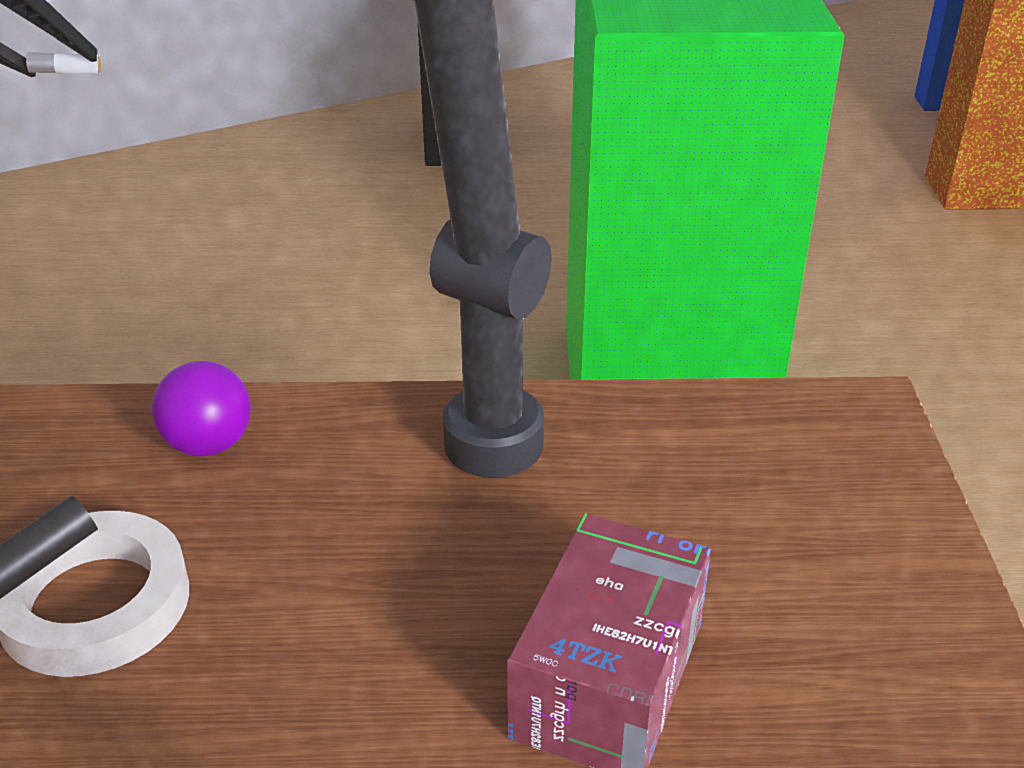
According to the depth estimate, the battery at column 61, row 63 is 34.4 in from the camera.
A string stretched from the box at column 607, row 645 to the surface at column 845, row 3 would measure 143.4 in.
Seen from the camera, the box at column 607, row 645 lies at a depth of 24.5 in.
